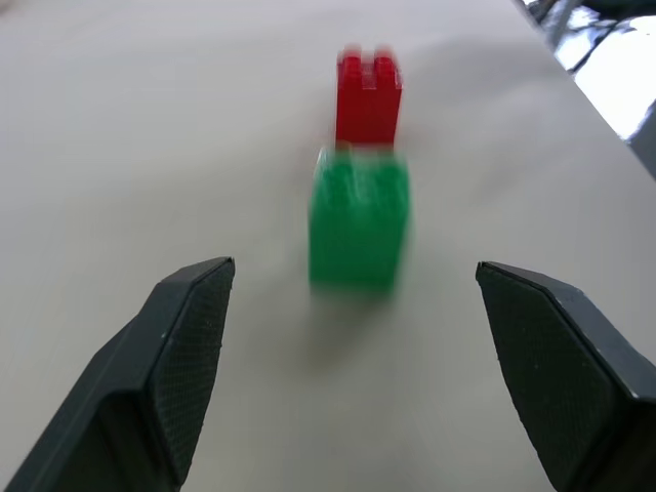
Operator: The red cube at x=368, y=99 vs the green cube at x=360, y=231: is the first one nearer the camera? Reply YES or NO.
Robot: NO
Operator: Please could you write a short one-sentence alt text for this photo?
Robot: A green block and a red block with studs sit on a pale surface in front of two dark gripper fingers.
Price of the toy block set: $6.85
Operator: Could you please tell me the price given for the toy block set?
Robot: The toy block set is priced at $6.85.
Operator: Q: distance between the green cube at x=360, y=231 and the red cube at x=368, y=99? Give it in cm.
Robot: 9.7 cm
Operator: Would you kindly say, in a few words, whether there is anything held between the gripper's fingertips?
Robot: No, nothing is held
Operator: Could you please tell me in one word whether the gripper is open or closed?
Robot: Open
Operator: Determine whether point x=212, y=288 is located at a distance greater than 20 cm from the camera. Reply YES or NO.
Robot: NO
